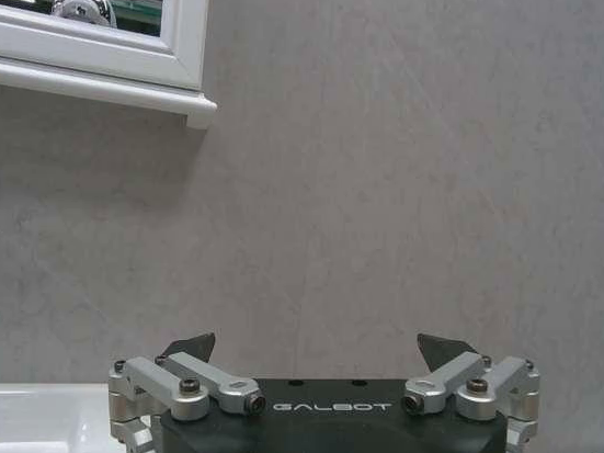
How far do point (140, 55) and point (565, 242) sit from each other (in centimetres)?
75.3

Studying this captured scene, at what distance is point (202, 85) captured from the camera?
0.57 meters

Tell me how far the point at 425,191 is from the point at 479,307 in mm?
233

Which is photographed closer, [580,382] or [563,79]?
[563,79]

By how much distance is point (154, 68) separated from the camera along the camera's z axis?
1.520 feet

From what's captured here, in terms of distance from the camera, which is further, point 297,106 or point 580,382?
point 580,382

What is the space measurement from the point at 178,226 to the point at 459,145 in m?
0.45

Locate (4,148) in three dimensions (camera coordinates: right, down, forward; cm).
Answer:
(-36.3, -9.5, 51.0)

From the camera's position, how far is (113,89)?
0.45 metres

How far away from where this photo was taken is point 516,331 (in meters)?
0.76

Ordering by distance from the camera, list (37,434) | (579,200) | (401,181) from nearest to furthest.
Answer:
(37,434) → (401,181) → (579,200)

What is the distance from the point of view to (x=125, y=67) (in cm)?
45.6

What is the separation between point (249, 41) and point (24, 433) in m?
0.59

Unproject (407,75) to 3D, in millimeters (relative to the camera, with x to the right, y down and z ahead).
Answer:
(157, -228, 649)

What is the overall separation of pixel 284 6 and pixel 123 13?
8.49 inches

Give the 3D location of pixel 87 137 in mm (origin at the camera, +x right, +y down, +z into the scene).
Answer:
(-273, -113, 535)

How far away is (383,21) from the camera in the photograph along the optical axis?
63.1 cm

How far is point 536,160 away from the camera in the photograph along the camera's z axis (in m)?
0.73

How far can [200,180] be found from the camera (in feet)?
1.90

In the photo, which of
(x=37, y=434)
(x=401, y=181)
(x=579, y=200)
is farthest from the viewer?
(x=579, y=200)

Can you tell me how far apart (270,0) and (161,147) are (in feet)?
0.82

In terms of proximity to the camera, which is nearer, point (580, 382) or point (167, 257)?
point (167, 257)

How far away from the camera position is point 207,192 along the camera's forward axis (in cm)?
58.2
